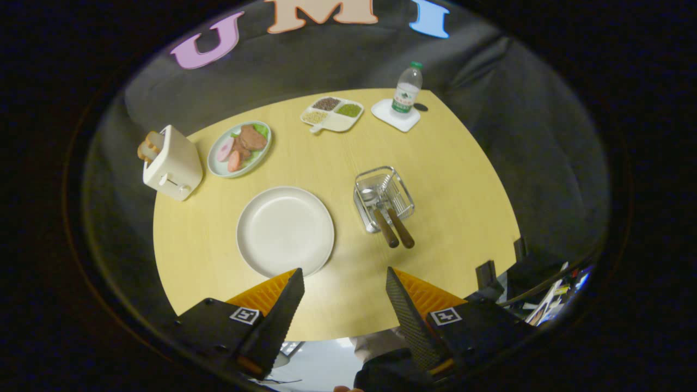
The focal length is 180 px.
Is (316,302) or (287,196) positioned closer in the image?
(316,302)

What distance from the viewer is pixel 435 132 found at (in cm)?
47.9

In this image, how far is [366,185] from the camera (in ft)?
1.145

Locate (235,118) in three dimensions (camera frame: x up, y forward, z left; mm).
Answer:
(359, 486, 430)

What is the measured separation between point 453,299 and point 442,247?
0.295 metres

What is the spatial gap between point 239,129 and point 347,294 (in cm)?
59.0

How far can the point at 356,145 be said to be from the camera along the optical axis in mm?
443

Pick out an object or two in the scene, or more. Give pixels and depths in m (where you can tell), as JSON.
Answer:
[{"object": "plate", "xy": [285, 230], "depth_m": 0.346}, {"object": "wire cutlery holder", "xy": [384, 197]}]

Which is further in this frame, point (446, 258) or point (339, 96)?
point (339, 96)

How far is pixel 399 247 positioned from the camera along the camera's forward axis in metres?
0.341

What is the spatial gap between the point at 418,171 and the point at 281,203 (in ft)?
1.094

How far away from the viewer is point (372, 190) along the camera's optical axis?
36.9 centimetres

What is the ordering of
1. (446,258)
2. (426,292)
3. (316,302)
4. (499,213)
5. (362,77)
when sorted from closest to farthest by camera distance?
(426,292) < (316,302) < (446,258) < (499,213) < (362,77)

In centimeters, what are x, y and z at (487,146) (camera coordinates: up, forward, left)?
(36.2, 73.1, -75.7)

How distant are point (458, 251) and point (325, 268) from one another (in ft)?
0.953

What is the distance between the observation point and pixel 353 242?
0.346 m

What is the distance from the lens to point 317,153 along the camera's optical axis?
1.409ft

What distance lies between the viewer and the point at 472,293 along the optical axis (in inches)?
11.78
